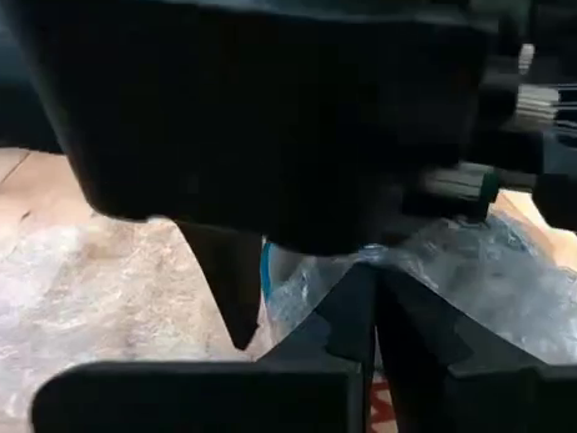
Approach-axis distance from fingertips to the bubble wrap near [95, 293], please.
Approximately 11.1 centimeters
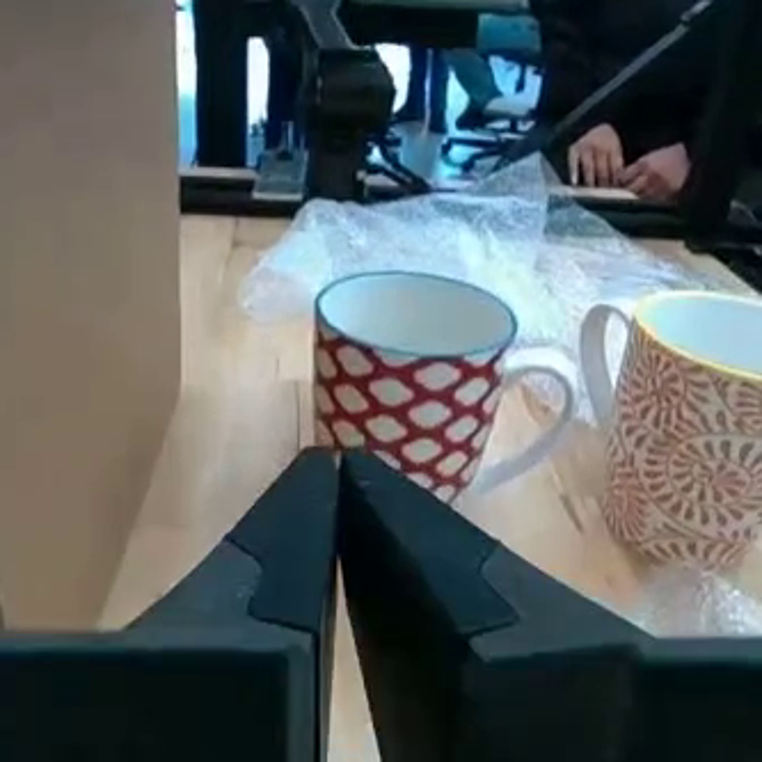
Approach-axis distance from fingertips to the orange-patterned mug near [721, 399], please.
Approximately 16.6 centimeters
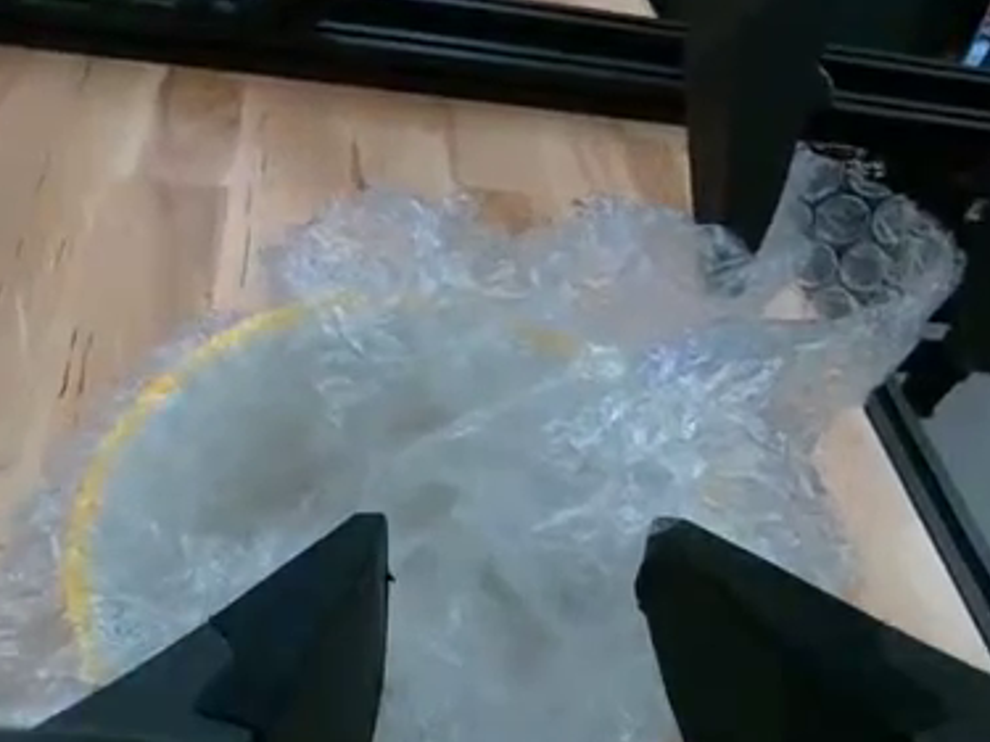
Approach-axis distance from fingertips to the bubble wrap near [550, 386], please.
Approximately 2.8 centimeters
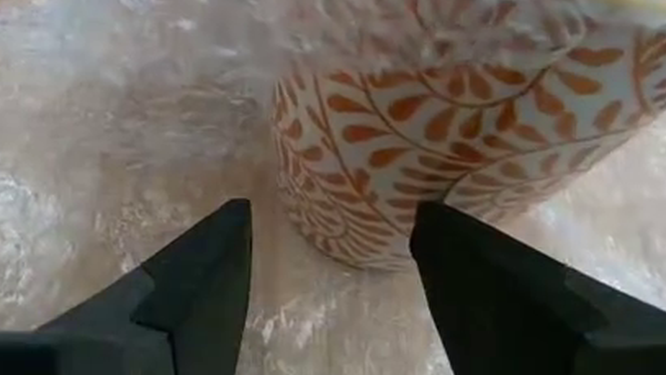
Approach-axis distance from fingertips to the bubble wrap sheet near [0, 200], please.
Approximately 3.0 centimeters
